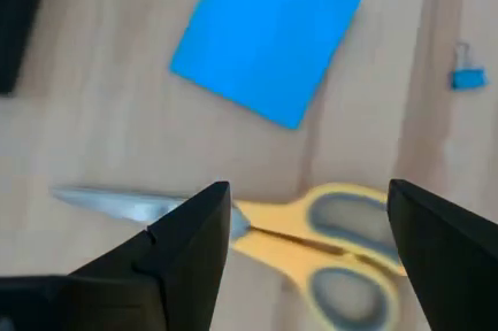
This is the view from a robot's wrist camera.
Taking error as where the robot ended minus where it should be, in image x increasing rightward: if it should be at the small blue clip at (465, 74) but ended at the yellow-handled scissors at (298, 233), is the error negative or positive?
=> negative
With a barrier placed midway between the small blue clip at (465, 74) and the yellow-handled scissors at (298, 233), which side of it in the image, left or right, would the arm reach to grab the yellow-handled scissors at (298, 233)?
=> left
